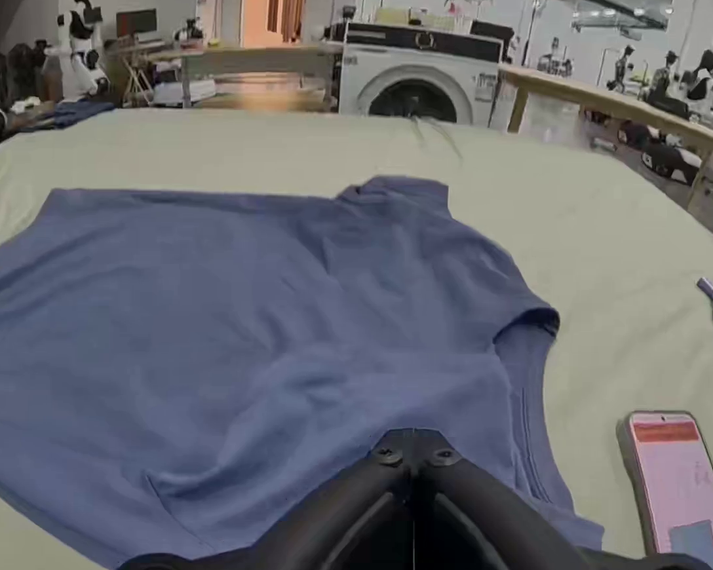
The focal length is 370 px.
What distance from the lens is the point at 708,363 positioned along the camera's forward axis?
26.3cm

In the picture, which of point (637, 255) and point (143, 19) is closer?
point (637, 255)

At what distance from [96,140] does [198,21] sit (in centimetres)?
349.1

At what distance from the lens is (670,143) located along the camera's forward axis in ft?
9.16

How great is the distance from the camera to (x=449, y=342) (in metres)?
0.28

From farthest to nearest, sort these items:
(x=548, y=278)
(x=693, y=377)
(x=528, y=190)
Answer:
(x=528, y=190)
(x=548, y=278)
(x=693, y=377)

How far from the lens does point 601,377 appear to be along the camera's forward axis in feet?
0.86

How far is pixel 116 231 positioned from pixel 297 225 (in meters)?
0.23

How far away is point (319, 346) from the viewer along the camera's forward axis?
278 mm

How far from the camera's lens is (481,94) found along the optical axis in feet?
3.98

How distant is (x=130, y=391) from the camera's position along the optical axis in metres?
0.24

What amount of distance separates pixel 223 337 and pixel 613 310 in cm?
37.9

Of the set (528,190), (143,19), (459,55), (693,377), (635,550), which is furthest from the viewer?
(143,19)

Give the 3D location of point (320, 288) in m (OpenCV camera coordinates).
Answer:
(-0.032, 0.003, 0.334)

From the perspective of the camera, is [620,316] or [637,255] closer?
[620,316]

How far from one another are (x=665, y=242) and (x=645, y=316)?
0.26 metres

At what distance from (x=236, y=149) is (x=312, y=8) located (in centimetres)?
595.9

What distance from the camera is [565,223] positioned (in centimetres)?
48.1

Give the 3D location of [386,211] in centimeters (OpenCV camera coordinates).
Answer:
(3.3, -8.2, 41.3)

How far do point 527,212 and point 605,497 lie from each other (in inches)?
16.37

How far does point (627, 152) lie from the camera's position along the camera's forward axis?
3.48 meters

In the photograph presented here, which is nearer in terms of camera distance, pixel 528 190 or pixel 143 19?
pixel 528 190

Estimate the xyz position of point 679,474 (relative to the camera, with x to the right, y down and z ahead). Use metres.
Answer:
(0.223, 0.142, 0.173)
